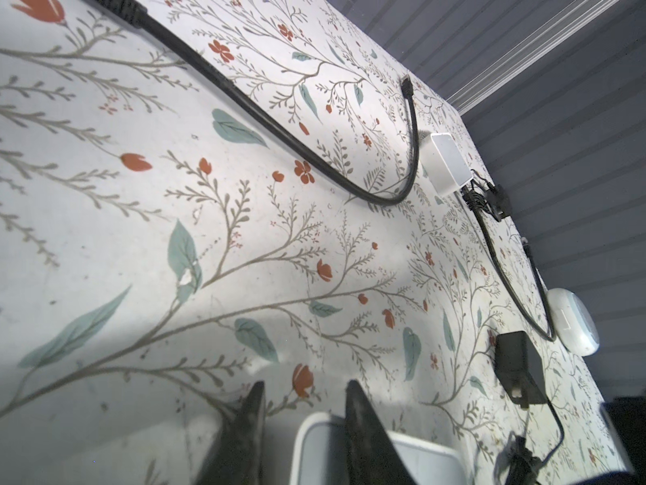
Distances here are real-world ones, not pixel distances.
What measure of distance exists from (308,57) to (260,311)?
213 millimetres

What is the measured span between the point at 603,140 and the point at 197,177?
737 mm

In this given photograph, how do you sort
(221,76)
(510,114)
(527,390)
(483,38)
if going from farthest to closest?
1. (510,114)
2. (483,38)
3. (527,390)
4. (221,76)

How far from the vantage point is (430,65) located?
0.56 metres

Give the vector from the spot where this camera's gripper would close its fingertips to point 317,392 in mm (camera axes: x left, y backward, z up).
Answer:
(-4, -24, -9)

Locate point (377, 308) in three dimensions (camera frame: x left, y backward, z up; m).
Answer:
(-0.032, -0.169, -0.038)

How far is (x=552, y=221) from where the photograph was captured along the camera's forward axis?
599 mm

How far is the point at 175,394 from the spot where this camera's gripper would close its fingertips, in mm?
41

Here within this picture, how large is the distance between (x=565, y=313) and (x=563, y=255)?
0.564ft

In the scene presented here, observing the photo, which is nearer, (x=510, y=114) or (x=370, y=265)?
(x=370, y=265)

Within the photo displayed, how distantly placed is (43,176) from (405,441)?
15.9cm

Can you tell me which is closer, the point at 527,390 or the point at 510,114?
the point at 527,390

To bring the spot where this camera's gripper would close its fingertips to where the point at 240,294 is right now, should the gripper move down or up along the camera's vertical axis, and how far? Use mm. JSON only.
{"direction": "up", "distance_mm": 31}

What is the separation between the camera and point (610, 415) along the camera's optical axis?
0.406ft

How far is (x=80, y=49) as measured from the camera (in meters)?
0.10

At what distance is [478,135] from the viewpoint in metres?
0.68

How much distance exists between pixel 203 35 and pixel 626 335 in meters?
0.79

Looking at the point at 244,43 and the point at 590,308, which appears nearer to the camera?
the point at 244,43

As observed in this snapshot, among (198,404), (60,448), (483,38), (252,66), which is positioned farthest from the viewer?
(483,38)

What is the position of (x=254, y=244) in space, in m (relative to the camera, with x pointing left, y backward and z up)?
(0.032, -0.123, -0.001)

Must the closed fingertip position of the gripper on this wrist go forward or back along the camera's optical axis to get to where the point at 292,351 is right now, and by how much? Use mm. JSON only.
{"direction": "forward", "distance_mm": 23}

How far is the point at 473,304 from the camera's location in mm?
279

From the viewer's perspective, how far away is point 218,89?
14.4cm

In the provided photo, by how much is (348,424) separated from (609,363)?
2.391 feet

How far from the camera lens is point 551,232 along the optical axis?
0.60 metres

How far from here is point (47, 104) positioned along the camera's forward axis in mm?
85

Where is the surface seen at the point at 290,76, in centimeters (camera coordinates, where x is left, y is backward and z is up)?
(2.5, -20.1, 11.5)
